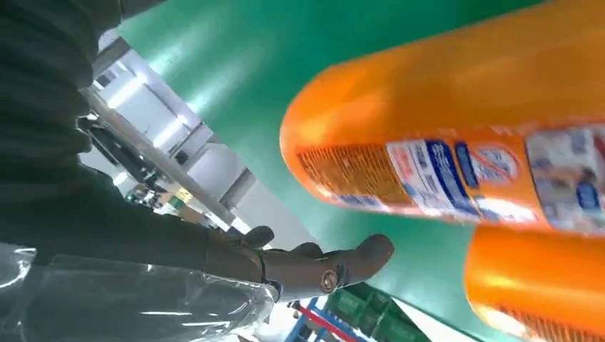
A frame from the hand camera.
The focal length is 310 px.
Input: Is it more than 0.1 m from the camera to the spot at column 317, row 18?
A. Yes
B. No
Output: A
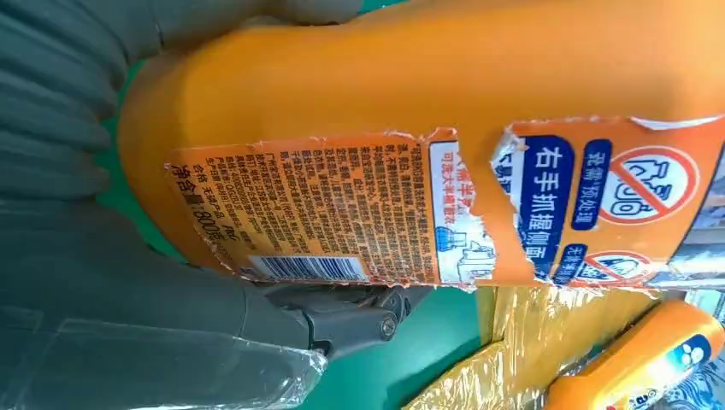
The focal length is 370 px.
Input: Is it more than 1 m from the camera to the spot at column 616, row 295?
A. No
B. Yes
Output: A
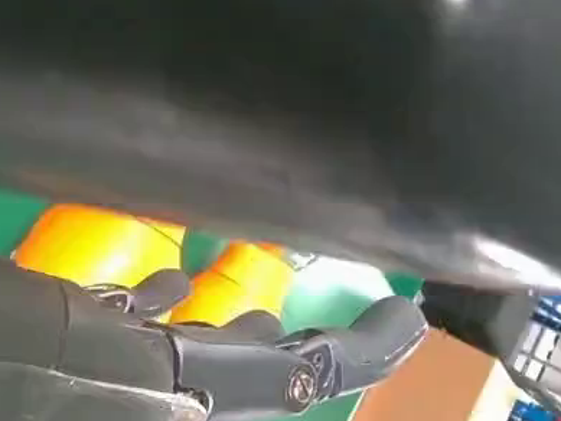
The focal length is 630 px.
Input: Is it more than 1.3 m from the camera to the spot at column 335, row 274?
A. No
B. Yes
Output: A
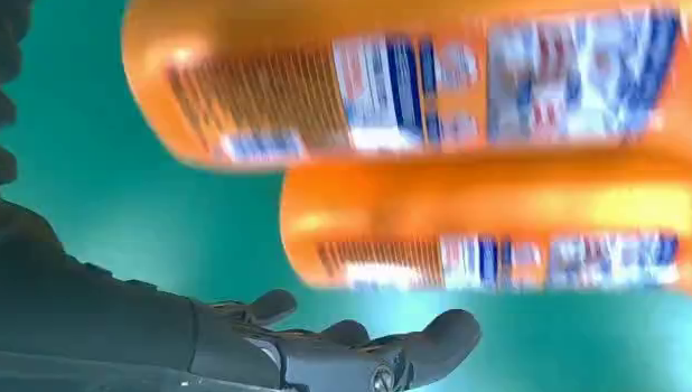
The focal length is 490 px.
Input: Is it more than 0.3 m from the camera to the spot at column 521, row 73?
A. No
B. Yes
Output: A
